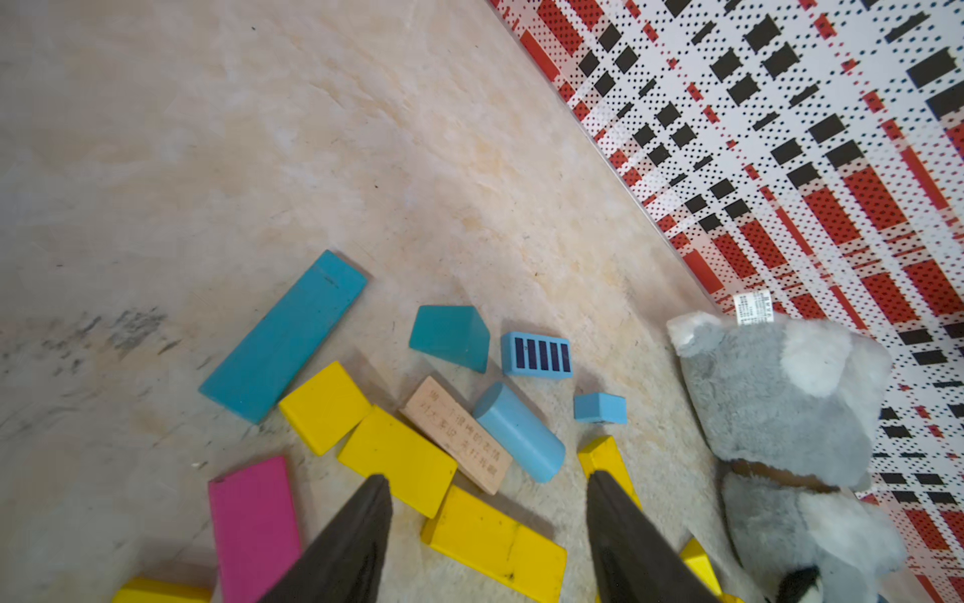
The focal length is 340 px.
> If the pink block seen at x=252, y=521 tows the blue cylinder seen at x=518, y=430 behind it, which way is the pair heading in the image, right or left?
(a) right
(b) left
b
> After spinning the image half a turn, is the pink block seen at x=252, y=521 on the left-hand side?
(a) yes
(b) no
b
> If this image were rotated 180 degrees, which side of the gripper would the yellow brick seen at x=397, y=458 be on, right or left?
(a) right
(b) left
a
